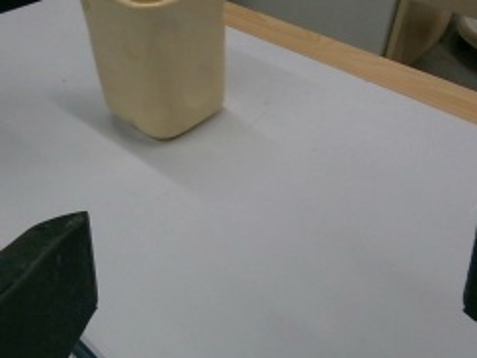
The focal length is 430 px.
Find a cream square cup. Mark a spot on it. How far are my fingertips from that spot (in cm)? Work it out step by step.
Where the fingertips would meet: at (275, 228), depth ≈ 11.2 cm
Cream square cup: at (151, 6), depth ≈ 25.7 cm
Ahead = object depth - fingertip depth = 25.7 - 11.2 = 14.5 cm
Right of the fingertips ≈ -6.3 cm
Down from the fingertips ≈ -12.5 cm
Straight-line distance = √(ahead² + right² + down²) = √(14.5² + (-6.3)² + (-12.5)²) = 20.2 cm
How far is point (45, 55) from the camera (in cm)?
43.6
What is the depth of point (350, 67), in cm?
46.8
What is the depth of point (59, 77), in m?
0.41
